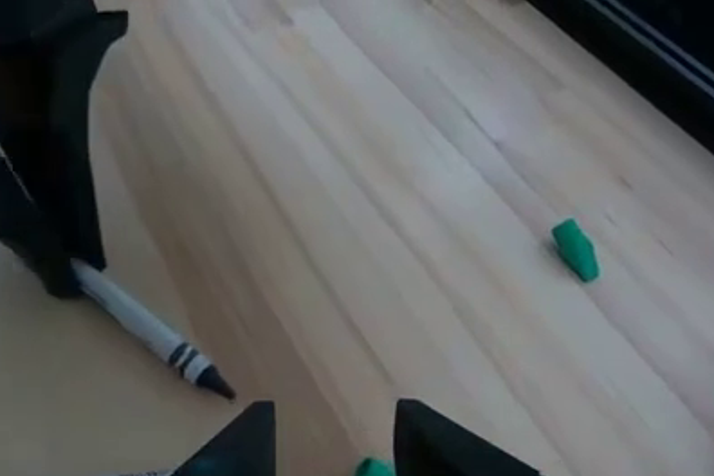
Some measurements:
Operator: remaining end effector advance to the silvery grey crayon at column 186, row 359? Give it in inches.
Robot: 2.8 inches
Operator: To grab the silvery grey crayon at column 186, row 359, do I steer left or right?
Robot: left
